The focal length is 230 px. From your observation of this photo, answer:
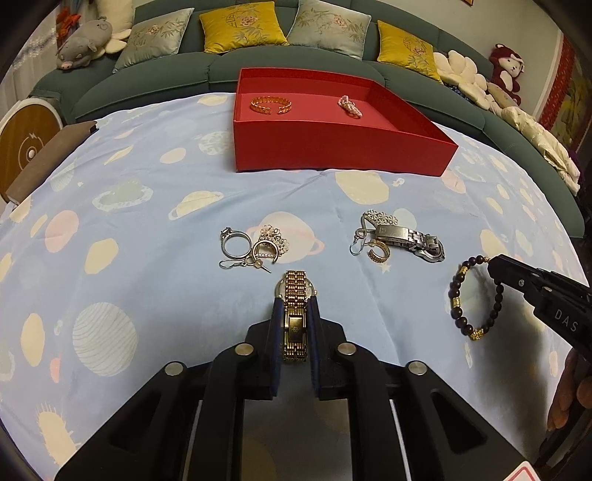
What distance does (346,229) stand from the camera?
16.8 centimetres

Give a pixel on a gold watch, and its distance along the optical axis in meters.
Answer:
[294, 315], 0.118 meters

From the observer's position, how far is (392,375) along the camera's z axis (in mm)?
68

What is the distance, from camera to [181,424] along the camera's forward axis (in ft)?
0.160

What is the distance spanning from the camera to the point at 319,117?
0.283 metres

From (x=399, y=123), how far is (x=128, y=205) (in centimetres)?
36.5

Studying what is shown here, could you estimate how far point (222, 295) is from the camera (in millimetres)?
128

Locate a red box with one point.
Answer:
(332, 123)

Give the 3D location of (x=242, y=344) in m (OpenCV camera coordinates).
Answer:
(-0.020, 0.036, 0.079)

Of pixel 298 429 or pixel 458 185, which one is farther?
pixel 458 185

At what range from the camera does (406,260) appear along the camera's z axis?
0.158m

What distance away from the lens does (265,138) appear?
0.167 m

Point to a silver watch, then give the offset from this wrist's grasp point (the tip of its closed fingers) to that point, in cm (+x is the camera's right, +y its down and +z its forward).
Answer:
(411, 238), offset (8.5, -4.3, 2.6)

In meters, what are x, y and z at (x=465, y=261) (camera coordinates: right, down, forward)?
(0.147, 0.011, 0.162)

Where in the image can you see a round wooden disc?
(25, 148)

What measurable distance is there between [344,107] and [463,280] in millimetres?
304

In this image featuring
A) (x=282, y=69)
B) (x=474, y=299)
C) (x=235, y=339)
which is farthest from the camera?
(x=282, y=69)

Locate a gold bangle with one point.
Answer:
(269, 104)

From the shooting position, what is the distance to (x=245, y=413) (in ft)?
0.299

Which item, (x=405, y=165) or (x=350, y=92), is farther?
(x=350, y=92)

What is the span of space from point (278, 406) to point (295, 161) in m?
0.183

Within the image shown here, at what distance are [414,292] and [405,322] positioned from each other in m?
0.024

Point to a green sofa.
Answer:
(147,74)
